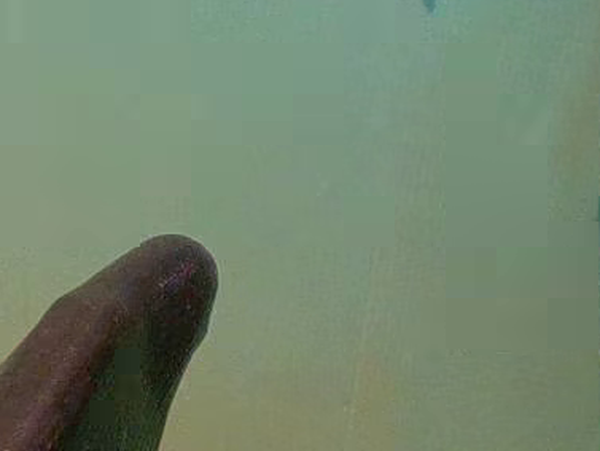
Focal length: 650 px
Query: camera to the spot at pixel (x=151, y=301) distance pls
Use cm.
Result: 8.3
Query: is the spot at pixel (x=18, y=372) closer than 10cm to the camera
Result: yes
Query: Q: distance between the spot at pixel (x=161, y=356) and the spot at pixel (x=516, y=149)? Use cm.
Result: 21.1
